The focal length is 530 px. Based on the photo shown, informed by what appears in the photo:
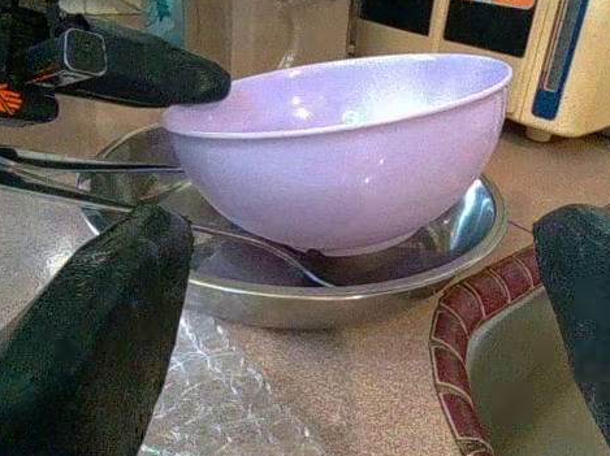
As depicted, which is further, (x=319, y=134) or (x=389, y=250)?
(x=389, y=250)

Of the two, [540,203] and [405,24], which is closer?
[540,203]

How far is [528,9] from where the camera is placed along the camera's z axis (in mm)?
341

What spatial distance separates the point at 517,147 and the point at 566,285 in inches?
12.80

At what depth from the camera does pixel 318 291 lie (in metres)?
0.161

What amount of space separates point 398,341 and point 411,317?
1.5 centimetres

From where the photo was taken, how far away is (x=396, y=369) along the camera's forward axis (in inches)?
7.23

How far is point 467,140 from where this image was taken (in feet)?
0.573

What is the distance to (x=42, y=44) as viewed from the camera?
0.169 m

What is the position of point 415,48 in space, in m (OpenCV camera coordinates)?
(0.093, -0.151, 0.424)

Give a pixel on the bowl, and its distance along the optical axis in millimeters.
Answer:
(338, 156), 162 millimeters

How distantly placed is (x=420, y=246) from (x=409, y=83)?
9.2 centimetres

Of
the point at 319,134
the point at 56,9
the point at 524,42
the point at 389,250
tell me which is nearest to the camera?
the point at 319,134

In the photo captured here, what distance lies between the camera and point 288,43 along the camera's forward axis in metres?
0.392

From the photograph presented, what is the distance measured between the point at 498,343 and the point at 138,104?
0.190 meters

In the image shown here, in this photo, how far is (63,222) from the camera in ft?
0.836

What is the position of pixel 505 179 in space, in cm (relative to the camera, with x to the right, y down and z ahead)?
(13.1, -3.1, 33.3)

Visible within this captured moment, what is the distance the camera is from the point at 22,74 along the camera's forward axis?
0.572 feet
